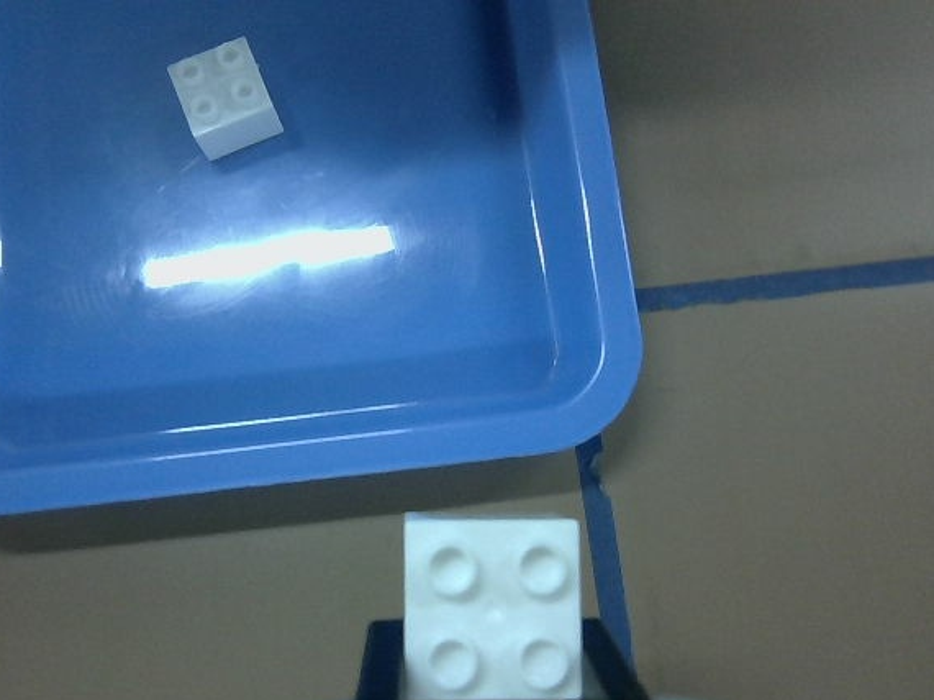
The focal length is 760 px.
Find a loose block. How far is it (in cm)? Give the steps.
Location: (225, 94)
Opposite edges: (186, 115), (265, 83)
Size in the image = sqrt((265 - 186)**2 + (115 - 83)**2) = 85 px
Actual size ~ 3.1 cm
Distance = focal length * actual size / size in the image = 760 * 3.1 / 85 = 27.7 cm
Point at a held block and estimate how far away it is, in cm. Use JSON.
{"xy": [494, 609], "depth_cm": 13.6}
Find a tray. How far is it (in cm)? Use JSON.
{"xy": [313, 361], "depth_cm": 28.4}
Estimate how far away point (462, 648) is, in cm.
13.5
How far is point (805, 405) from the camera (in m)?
0.277
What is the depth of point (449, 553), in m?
0.138
